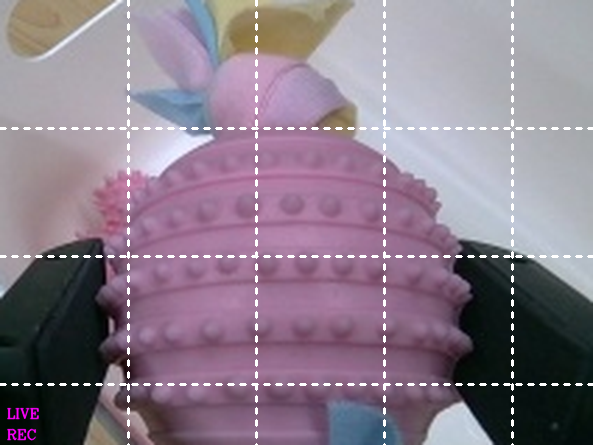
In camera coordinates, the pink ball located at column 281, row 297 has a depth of 2.9 inches.
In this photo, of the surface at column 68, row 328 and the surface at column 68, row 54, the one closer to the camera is the surface at column 68, row 328.
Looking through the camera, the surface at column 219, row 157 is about 3.3 inches away.
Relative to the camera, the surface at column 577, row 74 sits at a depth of 8.6 inches.
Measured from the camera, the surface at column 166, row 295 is 3.1 inches away.
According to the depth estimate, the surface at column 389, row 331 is 3.0 inches from the camera.
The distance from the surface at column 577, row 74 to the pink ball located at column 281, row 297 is 7.1 inches.
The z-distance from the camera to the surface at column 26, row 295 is 3.1 inches.
